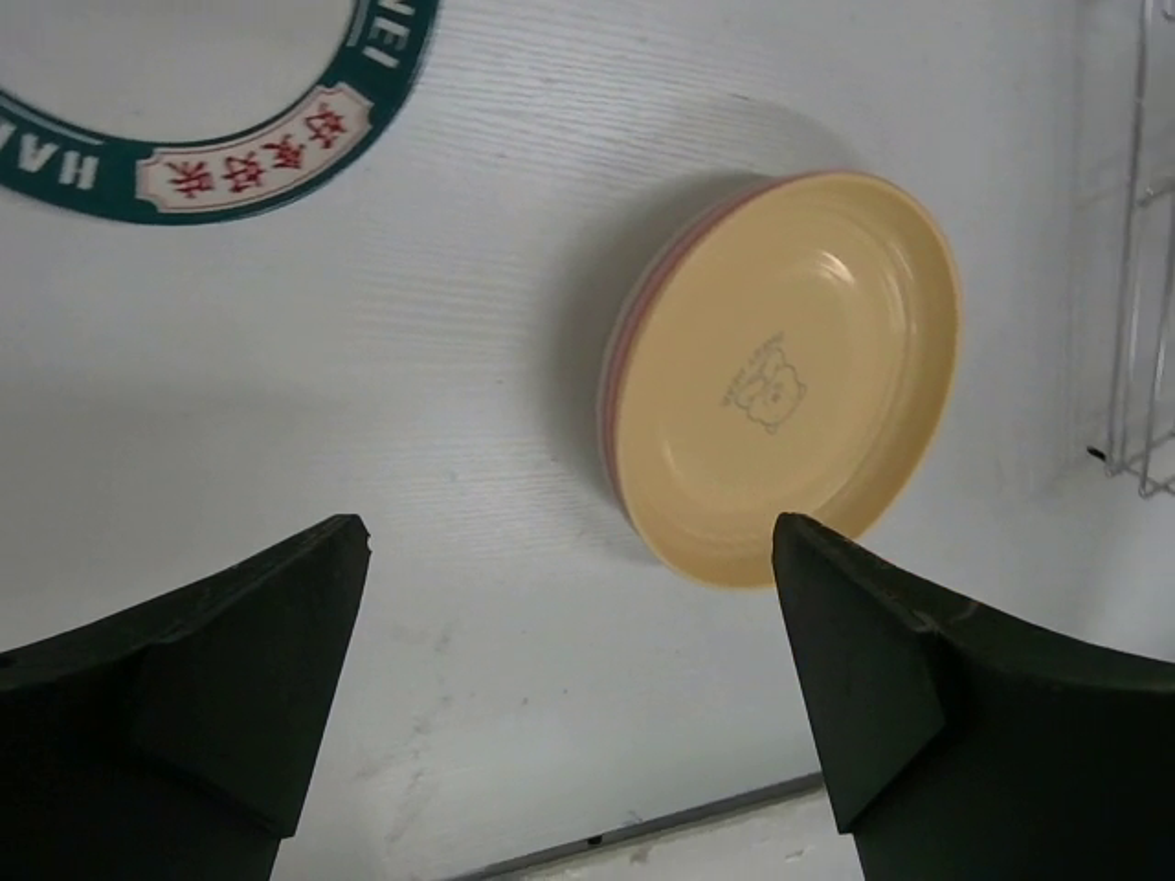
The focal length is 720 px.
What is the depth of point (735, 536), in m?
0.368
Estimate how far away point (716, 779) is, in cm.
47.8
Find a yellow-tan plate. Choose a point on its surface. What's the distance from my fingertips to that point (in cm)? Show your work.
Where the fingertips would meet: at (564, 529), depth ~ 14.9 cm
Yellow-tan plate: at (784, 386), depth ~ 35.0 cm
Ahead = object depth - fingertip depth = 35.0 - 14.9 = 20.1 cm
Right of the fingertips ~ 9.9 cm
Down from the fingertips ~ -4.8 cm
Distance = sqrt(ahead**2 + right**2 + down**2) = sqrt(20.1**2 + 9.9**2 + (-4.8)**2) = 22.9 cm
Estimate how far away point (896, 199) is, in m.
0.309
